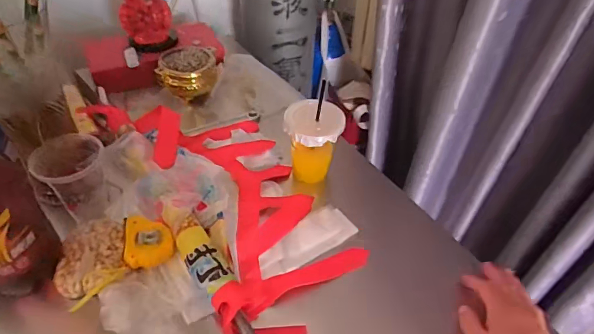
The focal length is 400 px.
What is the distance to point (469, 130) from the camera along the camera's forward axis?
3.470 feet

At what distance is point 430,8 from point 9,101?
93.6cm

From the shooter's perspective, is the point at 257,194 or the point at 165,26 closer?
the point at 257,194

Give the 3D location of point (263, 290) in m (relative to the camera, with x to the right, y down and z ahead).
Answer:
(-0.046, 0.167, 0.548)

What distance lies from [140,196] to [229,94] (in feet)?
1.21

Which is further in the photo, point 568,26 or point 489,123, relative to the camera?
point 489,123

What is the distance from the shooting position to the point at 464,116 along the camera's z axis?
1.00 m

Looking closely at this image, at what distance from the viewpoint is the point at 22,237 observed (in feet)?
1.56

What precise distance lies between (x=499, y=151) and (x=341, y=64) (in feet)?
2.16

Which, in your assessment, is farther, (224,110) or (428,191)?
(428,191)

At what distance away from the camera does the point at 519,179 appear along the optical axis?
100.0 centimetres

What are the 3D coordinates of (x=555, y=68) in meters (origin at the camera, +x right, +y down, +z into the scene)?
(0.515, -0.197, 0.801)

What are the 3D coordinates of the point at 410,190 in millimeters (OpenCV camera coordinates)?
(333, 68, 1182)

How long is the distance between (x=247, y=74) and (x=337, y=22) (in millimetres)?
561

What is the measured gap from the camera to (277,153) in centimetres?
77.9

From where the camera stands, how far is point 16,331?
618 millimetres

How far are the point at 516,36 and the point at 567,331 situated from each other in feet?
2.30

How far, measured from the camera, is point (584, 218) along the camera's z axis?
846 mm

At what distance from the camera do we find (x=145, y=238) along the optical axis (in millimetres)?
559

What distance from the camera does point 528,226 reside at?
99.2 centimetres

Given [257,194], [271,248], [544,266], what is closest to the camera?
[271,248]

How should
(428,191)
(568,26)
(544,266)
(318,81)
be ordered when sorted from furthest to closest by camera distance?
(318,81), (428,191), (544,266), (568,26)

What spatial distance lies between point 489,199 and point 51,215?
3.420 ft
